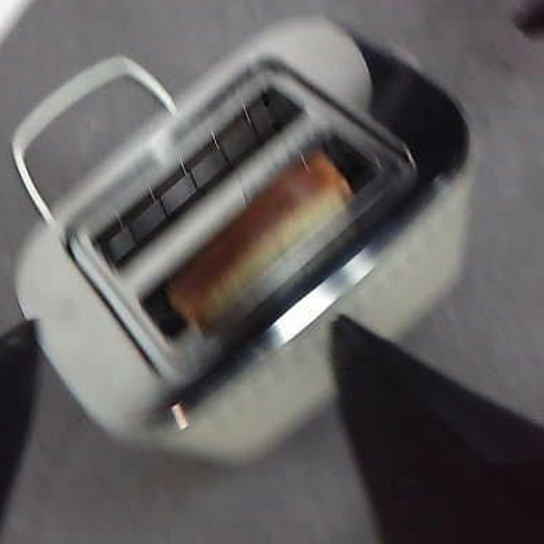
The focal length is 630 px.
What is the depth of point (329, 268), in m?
0.305
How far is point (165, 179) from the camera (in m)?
0.370
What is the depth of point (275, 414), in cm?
38.5
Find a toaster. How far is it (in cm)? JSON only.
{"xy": [306, 91], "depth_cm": 35.5}
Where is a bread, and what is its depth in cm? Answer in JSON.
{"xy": [306, 194], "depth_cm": 32.6}
